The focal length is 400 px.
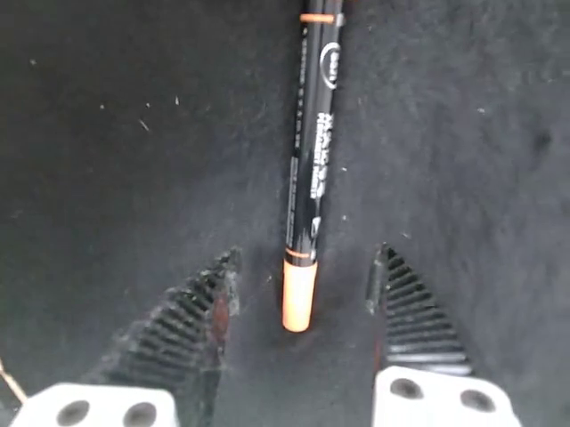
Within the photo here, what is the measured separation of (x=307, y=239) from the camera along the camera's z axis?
0.155 metres

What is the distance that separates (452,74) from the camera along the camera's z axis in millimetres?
138

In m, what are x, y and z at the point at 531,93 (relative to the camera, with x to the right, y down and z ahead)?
(0.087, -0.040, 0.140)

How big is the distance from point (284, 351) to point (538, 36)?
0.155m

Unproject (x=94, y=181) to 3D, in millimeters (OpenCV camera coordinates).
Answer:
(-70, -10, 154)

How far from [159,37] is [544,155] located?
142 millimetres

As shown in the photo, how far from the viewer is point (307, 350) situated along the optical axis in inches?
7.10

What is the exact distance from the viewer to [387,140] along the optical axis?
0.146 metres

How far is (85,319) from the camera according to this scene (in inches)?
6.91

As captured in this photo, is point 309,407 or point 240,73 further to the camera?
point 309,407

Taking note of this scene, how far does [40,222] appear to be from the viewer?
15.9cm

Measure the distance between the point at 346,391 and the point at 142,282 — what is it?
0.105 metres

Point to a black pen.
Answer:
[311,160]

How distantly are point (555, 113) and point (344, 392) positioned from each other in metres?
0.144

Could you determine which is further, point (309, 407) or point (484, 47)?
point (309, 407)

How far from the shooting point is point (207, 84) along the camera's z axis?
14.0cm

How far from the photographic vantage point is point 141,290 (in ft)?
0.563
